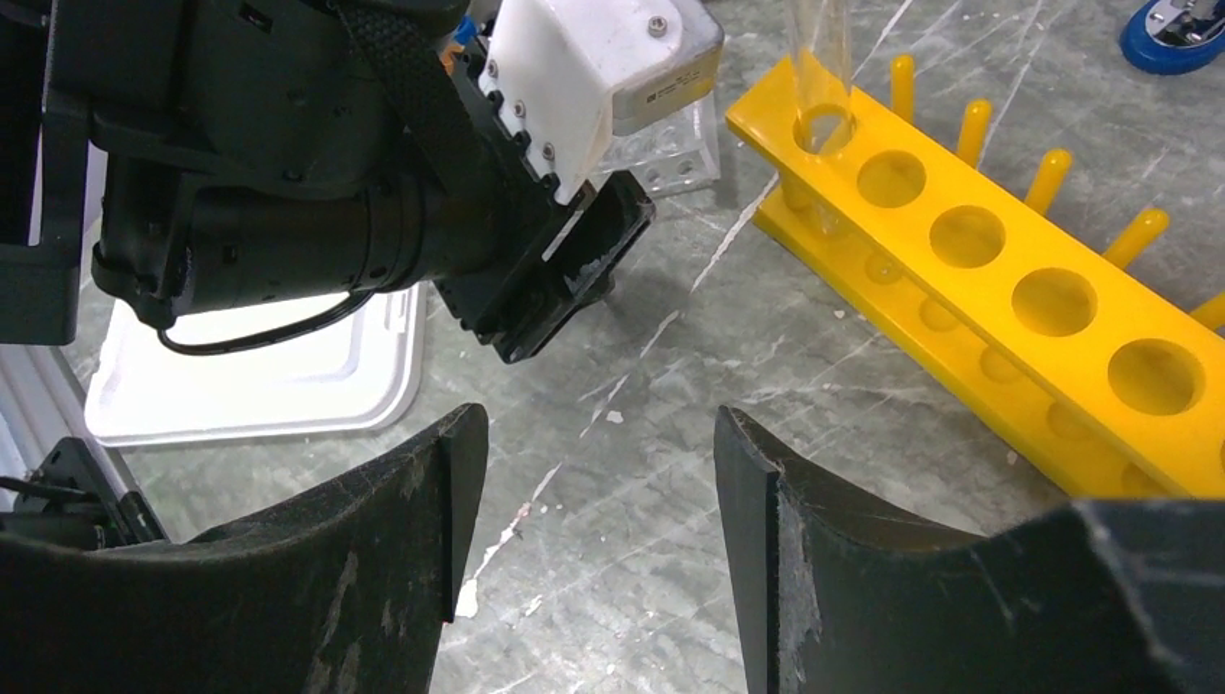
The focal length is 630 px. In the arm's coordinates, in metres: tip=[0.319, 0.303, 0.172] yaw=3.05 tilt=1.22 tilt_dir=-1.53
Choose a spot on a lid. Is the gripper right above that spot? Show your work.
Lid: at (330, 382)
Going straight down, the gripper lands at: (732, 489)
Offset right in the image ≈ -0.241 m
Offset up in the image ≈ 0.070 m
Image right, in the arm's axes = (cos(yaw), sin(yaw)) = (cos(3.05), sin(3.05)) = (-0.996, 0.091)
Image up, in the arm's axes = (-sin(yaw), cos(yaw)) = (-0.091, -0.996)
Move = offset right * image right + offset up * image up = -0.241 * (-0.996, 0.091) + 0.070 * (-0.091, -0.996) = (0.234, -0.092) m
New position = tip + move = (0.319, 0.303) + (0.234, -0.092) = (0.553, 0.211) m
Length of the move = sqrt(0.234^2 + (-0.092)^2) = 0.251 m
Lined up (within 0.02 m)? 0.251 >= 0.02, so no
